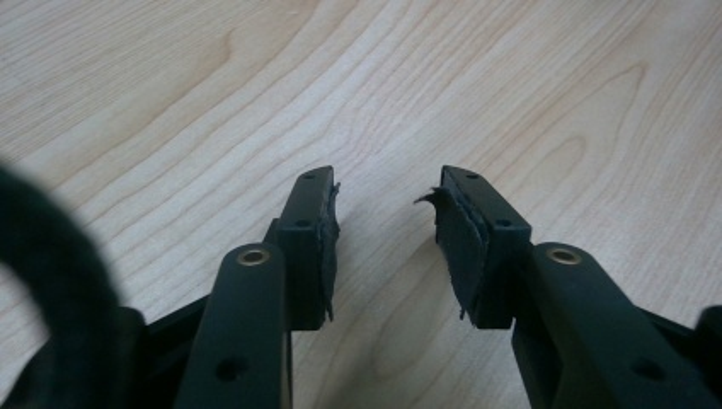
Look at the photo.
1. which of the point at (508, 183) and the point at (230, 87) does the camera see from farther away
The point at (230, 87)
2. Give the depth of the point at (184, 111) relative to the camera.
Around 13.8 cm
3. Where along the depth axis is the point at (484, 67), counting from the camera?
Around 14.8 cm
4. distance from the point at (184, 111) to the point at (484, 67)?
Around 11.8 cm
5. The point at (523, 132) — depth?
Around 13.2 cm
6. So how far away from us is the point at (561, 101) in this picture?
Around 13.9 cm
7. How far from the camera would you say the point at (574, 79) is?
Around 14.5 cm
